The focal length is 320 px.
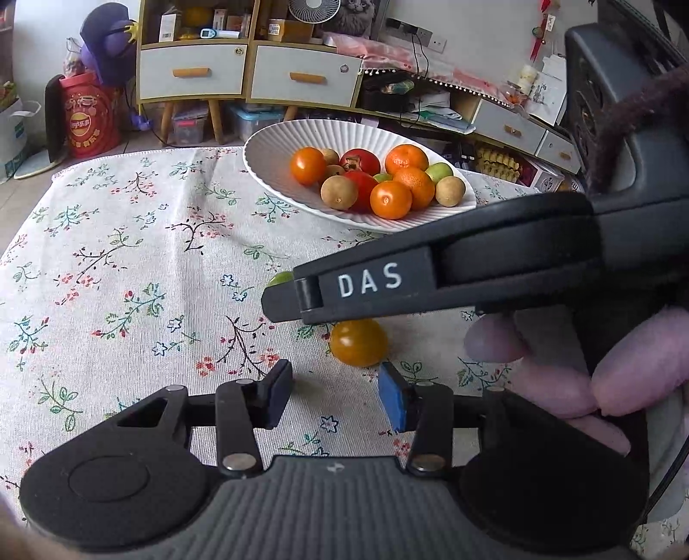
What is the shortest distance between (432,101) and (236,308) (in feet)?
4.14

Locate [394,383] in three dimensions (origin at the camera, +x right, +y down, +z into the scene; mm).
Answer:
(22, 32, 113)

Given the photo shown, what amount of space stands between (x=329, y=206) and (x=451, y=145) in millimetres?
1248

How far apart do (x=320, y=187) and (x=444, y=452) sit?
239mm

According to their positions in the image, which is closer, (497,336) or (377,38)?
(497,336)

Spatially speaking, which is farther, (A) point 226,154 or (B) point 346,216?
(A) point 226,154

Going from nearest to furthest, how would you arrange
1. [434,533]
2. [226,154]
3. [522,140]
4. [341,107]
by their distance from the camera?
[434,533]
[226,154]
[341,107]
[522,140]

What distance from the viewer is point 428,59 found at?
0.94 meters

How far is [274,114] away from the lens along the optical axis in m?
1.01

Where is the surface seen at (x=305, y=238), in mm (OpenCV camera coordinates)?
(-22, -42, 238)

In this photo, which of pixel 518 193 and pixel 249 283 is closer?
pixel 249 283

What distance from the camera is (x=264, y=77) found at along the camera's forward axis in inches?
33.66

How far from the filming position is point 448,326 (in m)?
0.20

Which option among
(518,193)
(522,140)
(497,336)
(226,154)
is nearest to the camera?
(497,336)

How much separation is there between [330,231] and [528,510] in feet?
0.75

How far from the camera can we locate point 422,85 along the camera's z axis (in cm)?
102.0

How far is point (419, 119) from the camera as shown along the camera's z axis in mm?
1061

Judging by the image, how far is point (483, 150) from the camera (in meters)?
1.28

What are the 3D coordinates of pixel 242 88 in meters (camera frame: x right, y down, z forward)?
(-0.305, -0.680, 0.866)

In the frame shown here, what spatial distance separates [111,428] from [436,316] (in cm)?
19.4

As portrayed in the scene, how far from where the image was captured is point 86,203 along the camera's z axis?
22.0 cm

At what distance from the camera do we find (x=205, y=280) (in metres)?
0.19

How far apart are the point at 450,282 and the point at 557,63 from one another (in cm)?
187.8
